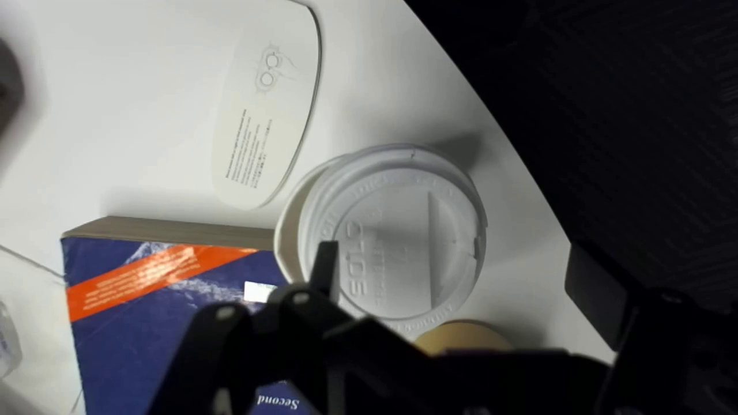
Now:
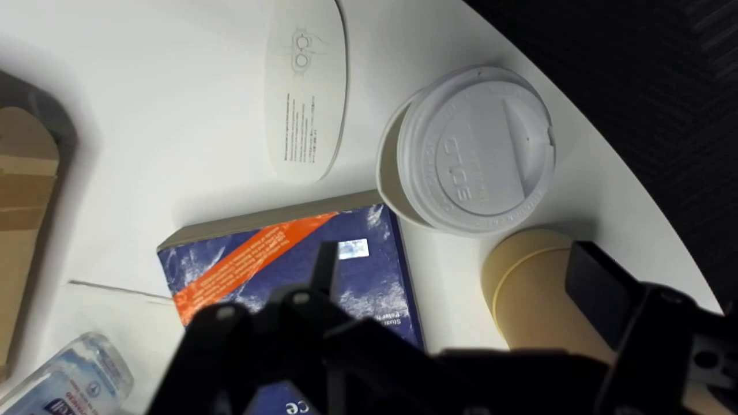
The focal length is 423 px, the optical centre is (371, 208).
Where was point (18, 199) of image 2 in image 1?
out of view
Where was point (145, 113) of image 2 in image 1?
[96, 90]
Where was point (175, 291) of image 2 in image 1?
[69, 285]
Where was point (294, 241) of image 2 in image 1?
[205, 268]
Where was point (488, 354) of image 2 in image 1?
on the gripper
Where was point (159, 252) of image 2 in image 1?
[63, 239]
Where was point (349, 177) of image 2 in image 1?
hidden
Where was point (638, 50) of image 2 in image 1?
[670, 146]
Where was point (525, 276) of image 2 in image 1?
hidden
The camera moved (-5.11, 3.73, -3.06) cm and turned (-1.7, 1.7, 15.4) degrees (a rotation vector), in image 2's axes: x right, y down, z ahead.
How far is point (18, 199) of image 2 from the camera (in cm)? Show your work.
Same point in image 1: out of view, so can't triangulate
Depth by eye ≈ 31.0 cm
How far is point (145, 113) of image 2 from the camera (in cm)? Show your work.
Same point in image 1: (96, 90)
Lens distortion: small
With the camera's turn undone = (96, 90) rotated by (1.7, -1.7, -15.4) degrees = (52, 155)
Shift in x = 52 - 145 = -93 px
Pixels from centre = 52 - 371 = -319 px
Depth = (focal length × move right - pixels from centre × move ahead) / shift = (423 × (-5.11) - (-319) × (-3.06)) / (-93) = (-2161.53 - 976.14) / (-93) = -3137.67 / (-93) = 33.7 cm
